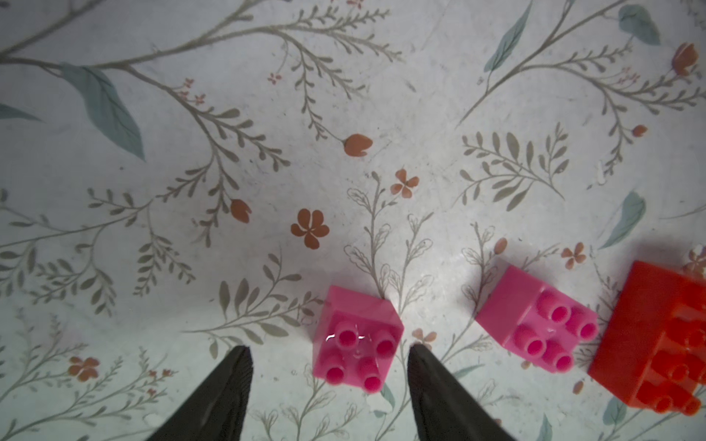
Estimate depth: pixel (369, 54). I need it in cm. 9.6 centimetres
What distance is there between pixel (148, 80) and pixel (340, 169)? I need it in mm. 76 millimetres
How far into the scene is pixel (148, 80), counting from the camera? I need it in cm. 9.0 centimetres
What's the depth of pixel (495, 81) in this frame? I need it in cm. 10.1 centimetres
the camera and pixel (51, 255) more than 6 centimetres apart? yes
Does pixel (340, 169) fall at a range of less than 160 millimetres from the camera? yes
